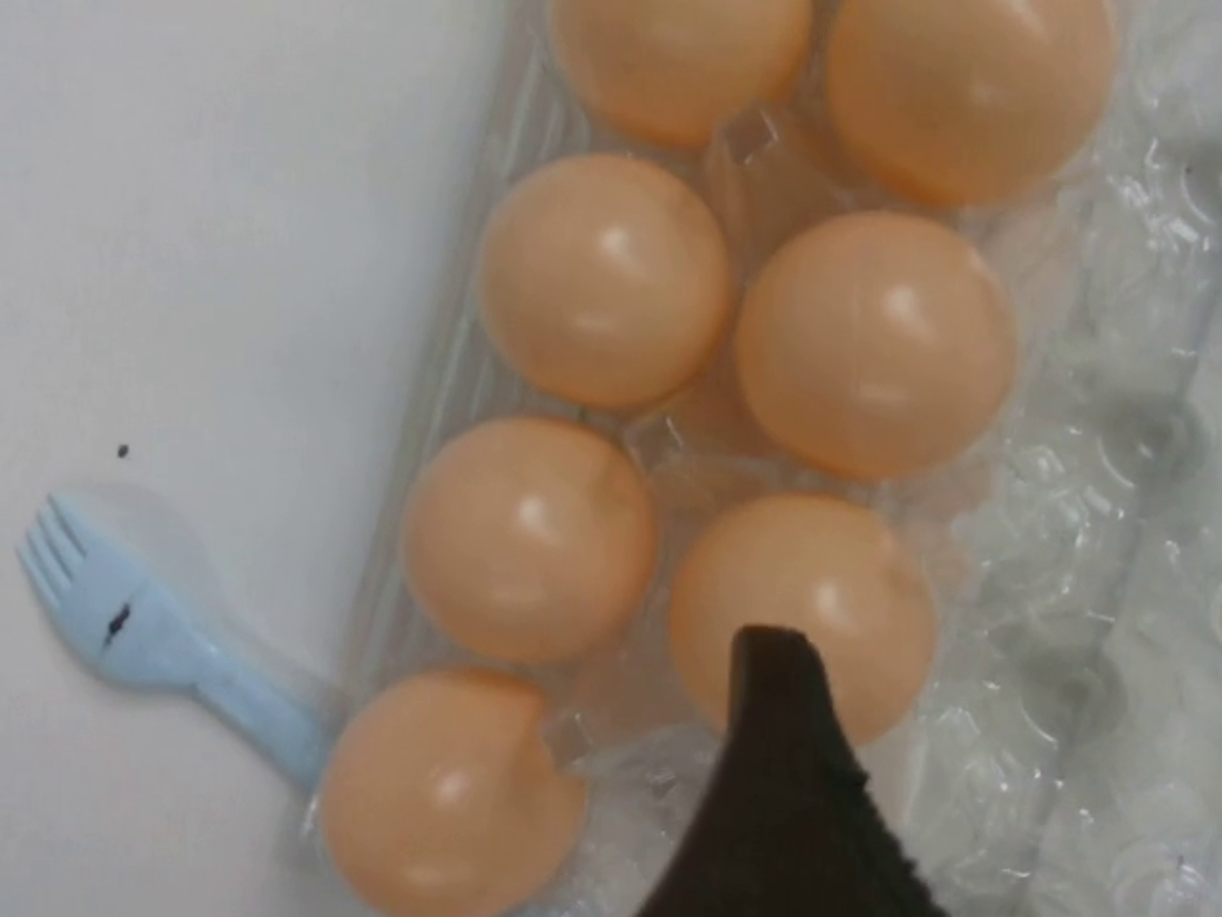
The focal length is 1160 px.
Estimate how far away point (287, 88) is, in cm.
26.6
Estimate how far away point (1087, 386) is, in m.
0.212
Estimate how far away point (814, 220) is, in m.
0.197
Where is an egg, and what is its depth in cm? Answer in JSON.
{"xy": [875, 339], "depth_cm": 17.2}
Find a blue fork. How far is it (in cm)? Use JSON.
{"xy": [125, 625], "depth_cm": 26.1}
